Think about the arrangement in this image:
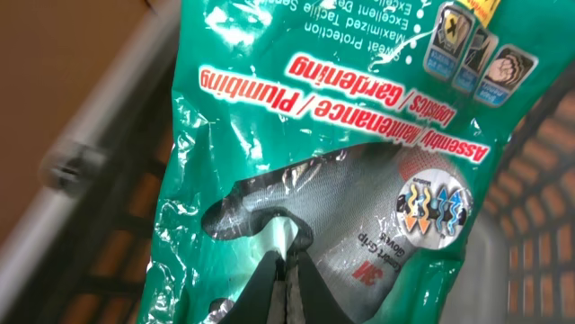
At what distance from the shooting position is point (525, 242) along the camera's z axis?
23.7 centimetres

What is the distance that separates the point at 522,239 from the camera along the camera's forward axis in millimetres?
241

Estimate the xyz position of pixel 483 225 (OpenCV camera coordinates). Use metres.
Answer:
(0.195, 0.062, 0.288)

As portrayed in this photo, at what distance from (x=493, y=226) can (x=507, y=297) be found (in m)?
0.065

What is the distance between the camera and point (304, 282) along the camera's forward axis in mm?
71

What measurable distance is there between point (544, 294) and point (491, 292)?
59mm

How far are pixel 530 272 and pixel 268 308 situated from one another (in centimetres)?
25.8

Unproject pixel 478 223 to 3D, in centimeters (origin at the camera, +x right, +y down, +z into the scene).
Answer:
(19.2, 6.1, 29.2)

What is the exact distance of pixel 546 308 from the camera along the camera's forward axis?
7.84 inches

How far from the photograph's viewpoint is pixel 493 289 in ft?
0.851

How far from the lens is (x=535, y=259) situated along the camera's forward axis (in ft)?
0.728

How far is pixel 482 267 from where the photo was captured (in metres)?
0.274

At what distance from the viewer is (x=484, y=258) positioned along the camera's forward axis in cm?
27.7

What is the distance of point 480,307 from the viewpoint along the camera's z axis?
0.261 metres

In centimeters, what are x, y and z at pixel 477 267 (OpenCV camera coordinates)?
(18.1, 10.0, 27.6)
